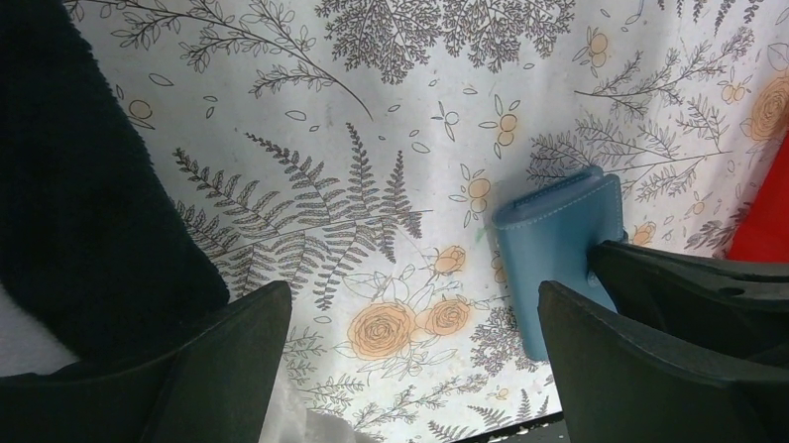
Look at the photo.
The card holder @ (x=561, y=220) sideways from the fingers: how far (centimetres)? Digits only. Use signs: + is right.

7.5

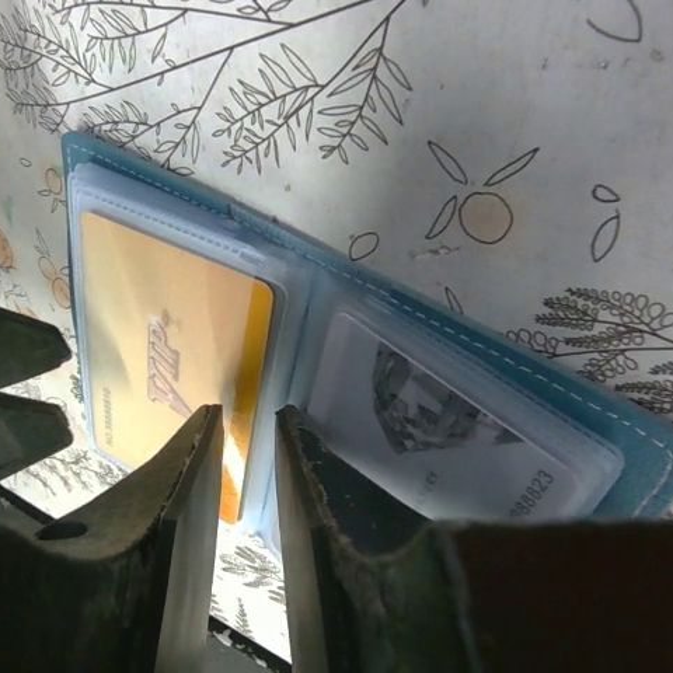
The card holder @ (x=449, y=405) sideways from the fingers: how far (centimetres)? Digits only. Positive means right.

3.8

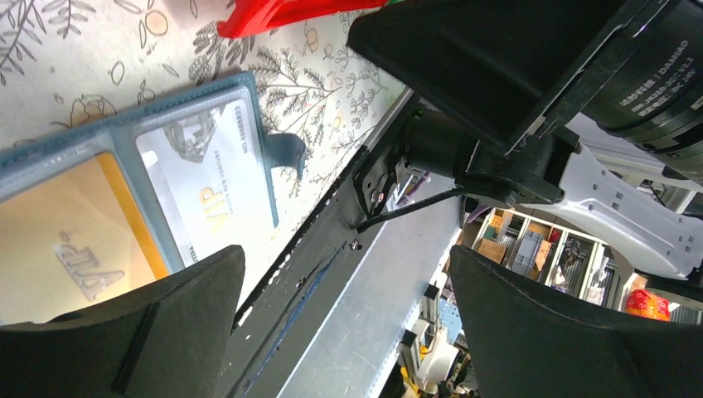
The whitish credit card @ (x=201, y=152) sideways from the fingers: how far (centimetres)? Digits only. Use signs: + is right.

-6.9

